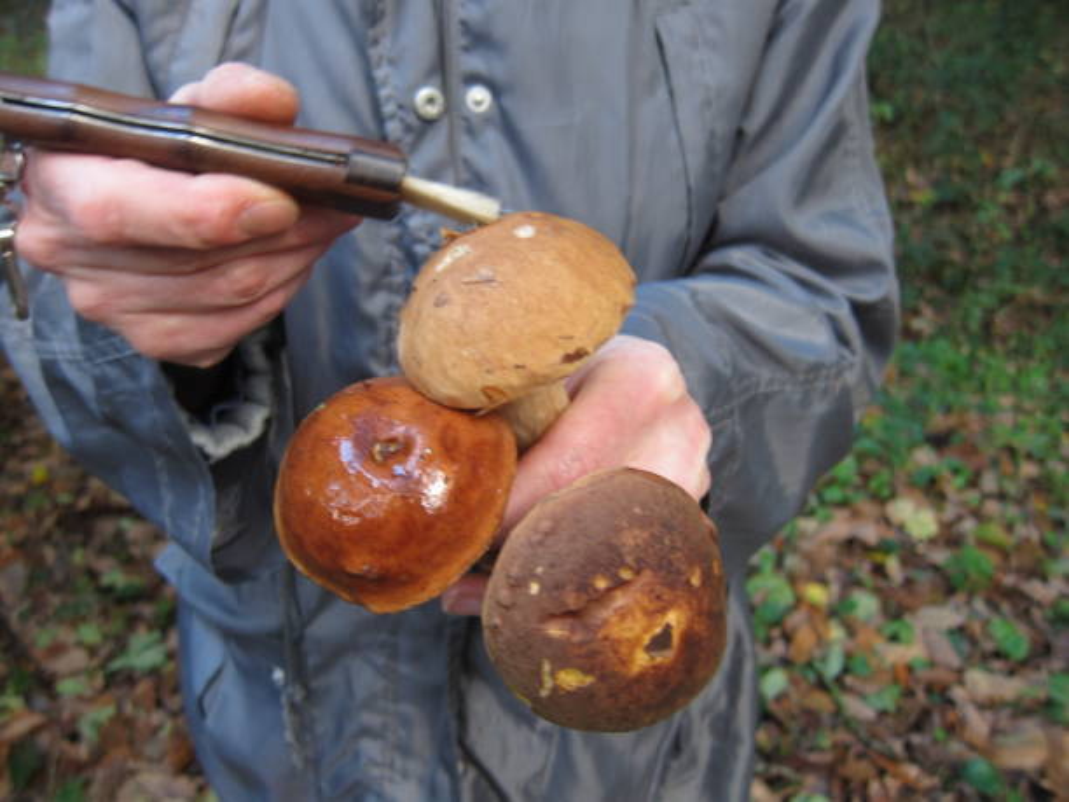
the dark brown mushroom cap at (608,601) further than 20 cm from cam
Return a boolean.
true
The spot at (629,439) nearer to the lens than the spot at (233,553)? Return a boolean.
true
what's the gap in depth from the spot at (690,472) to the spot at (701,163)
approx. 10.4 cm
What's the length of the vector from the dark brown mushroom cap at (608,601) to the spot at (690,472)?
approx. 6.7 cm
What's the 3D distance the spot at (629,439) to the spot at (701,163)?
approx. 16.4 cm
